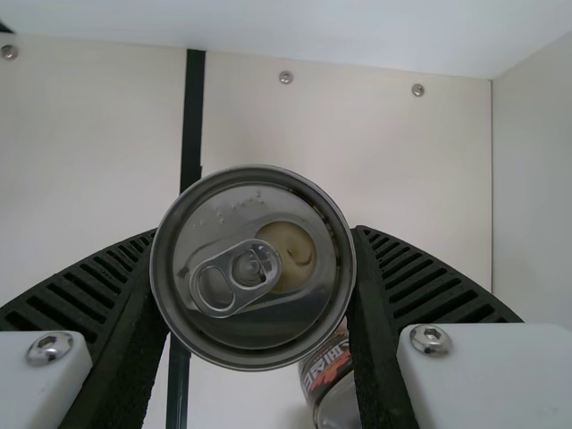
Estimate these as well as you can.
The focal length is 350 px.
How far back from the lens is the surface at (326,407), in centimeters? The depth is 21.5 centimetres.
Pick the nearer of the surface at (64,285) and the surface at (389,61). The surface at (64,285) is the nearer one.
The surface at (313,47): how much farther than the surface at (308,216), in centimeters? Roughly 23.4 centimetres farther from the camera.
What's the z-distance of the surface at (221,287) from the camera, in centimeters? 9.2 centimetres, roughly.
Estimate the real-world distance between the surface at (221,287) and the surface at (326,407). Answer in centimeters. approx 16.5 centimetres
